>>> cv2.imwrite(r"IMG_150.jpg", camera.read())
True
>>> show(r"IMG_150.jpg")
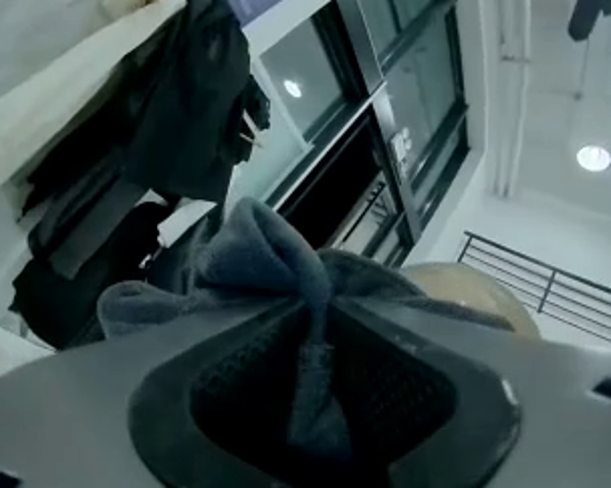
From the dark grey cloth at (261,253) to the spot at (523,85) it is 4.51 m.
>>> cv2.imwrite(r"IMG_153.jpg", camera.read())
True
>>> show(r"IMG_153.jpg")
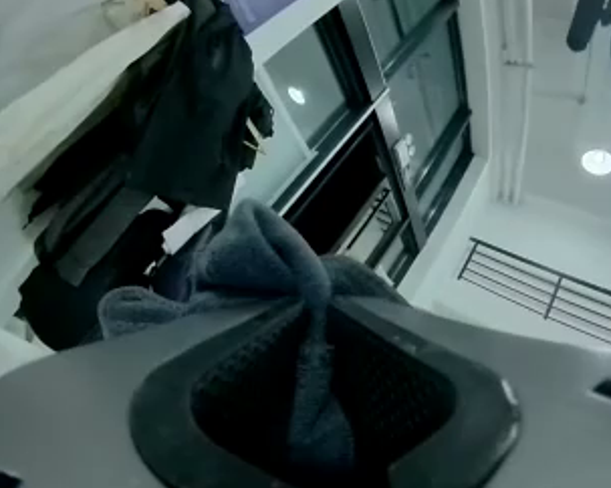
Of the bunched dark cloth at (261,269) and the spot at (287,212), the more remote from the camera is the spot at (287,212).
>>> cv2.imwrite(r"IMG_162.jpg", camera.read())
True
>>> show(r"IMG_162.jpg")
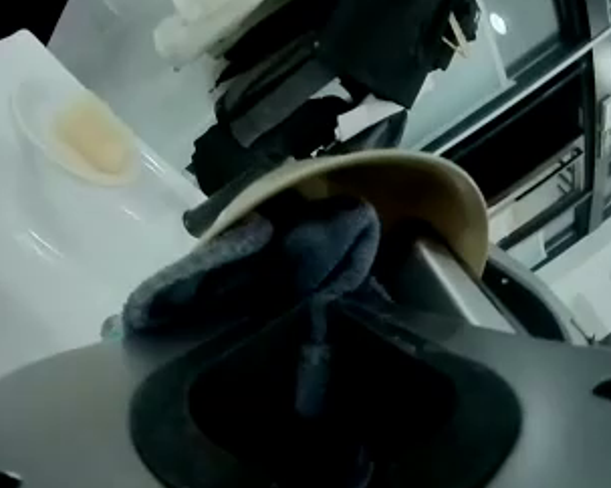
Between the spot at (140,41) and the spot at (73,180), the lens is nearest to the spot at (73,180).
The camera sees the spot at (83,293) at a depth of 0.26 m.
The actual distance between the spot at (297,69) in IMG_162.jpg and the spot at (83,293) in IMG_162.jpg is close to 0.67 m.
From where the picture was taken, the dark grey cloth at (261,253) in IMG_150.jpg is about 0.11 m away.
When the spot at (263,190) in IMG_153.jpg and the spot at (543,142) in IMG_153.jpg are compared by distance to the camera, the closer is the spot at (263,190) in IMG_153.jpg.
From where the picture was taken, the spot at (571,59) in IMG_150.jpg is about 2.48 m away.
